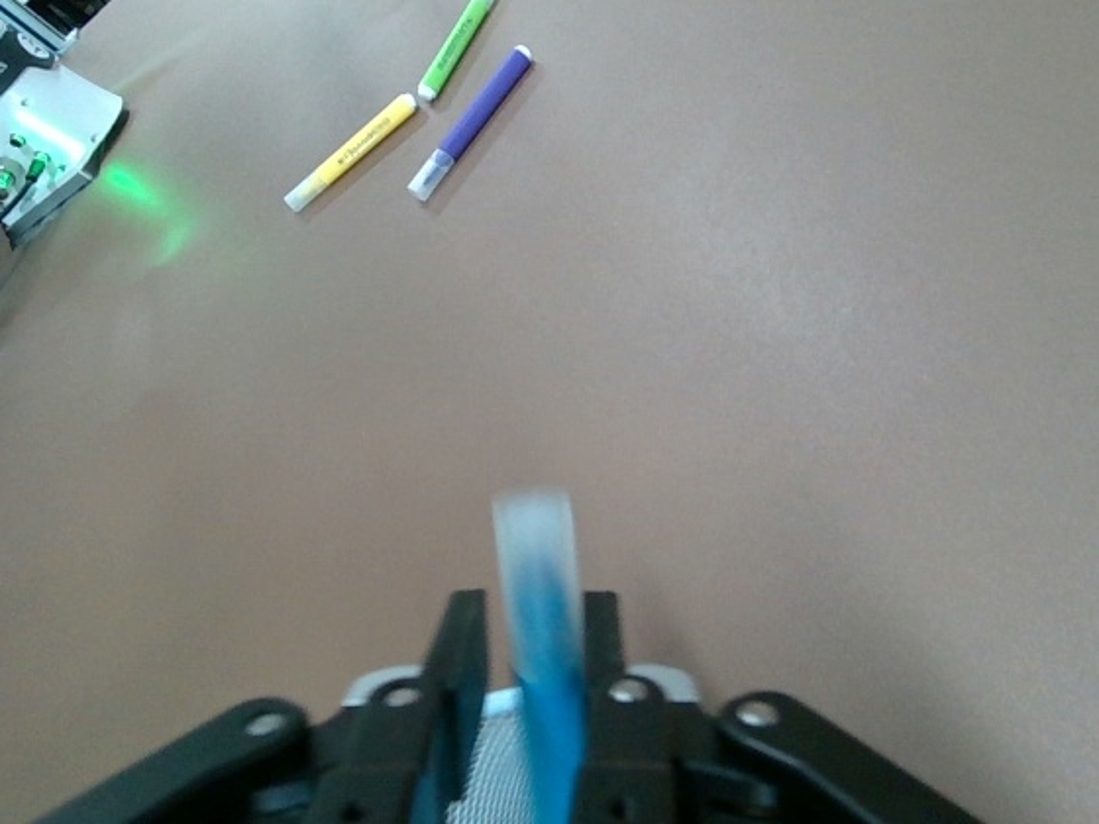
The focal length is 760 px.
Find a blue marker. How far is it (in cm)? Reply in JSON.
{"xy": [519, 63], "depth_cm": 53.5}
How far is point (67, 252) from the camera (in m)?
0.86
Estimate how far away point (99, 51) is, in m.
1.27
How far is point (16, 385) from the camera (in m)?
0.74
